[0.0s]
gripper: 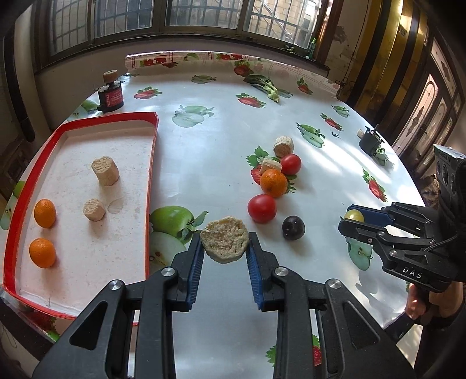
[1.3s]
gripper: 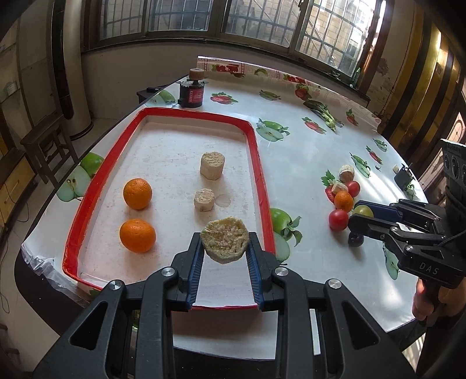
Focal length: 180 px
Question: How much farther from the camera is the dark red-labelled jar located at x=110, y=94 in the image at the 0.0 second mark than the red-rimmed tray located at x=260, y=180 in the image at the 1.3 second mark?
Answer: 6.0 cm

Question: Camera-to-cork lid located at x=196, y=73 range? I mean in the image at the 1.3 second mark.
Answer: 33.0 cm

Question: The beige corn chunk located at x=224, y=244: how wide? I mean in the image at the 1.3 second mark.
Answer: 2.8 cm

